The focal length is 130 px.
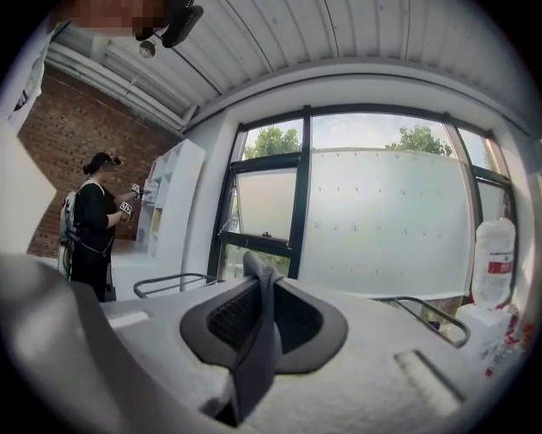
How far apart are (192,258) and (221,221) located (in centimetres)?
48.7

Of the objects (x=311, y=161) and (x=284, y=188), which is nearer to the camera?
(x=311, y=161)

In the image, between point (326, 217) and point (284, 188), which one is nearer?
point (326, 217)

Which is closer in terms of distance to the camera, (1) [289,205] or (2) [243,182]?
(1) [289,205]

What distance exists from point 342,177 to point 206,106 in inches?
80.94

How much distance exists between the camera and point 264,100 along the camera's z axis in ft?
3.796

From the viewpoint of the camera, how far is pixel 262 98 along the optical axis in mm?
1121

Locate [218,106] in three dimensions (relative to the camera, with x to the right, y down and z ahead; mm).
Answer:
(-697, -1466, 1340)

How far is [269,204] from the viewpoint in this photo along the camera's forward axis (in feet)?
4.461

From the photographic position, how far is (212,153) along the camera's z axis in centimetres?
124.5

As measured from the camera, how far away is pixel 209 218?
4.293 feet

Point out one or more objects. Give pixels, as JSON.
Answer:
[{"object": "cloth", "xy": [259, 341]}]

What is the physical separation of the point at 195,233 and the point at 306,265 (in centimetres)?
106.7

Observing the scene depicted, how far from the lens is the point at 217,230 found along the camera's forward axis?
1.363 m

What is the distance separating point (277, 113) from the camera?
4.335 ft

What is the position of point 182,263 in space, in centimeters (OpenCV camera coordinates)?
(-88.5, 47.2, 111.9)

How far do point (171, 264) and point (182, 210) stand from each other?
0.488m

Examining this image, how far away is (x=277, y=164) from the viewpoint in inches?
47.76
